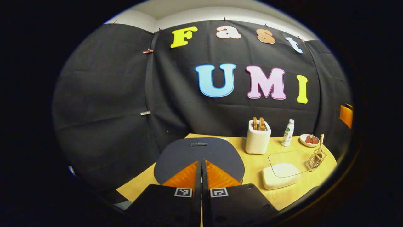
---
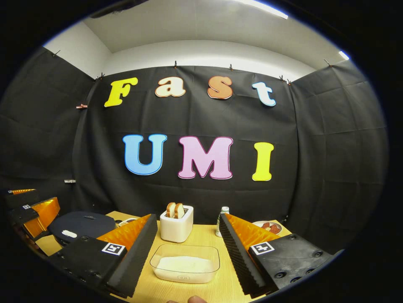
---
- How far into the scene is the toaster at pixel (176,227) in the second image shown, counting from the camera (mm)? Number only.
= 494
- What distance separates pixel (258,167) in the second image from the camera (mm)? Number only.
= 904
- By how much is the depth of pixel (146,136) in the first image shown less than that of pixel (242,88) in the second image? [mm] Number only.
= 156
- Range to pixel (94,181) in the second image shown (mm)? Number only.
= 772
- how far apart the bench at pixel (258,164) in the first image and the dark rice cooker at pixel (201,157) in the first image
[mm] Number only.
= 369
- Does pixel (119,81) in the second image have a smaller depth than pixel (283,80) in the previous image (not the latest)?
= No.
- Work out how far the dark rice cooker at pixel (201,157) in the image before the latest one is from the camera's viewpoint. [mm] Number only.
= 230
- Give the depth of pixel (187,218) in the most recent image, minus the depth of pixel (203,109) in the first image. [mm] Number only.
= -272
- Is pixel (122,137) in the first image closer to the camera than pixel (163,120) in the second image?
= Yes.
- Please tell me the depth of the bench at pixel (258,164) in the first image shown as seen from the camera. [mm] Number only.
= 395
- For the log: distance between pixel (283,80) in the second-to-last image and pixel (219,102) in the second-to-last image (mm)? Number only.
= 600
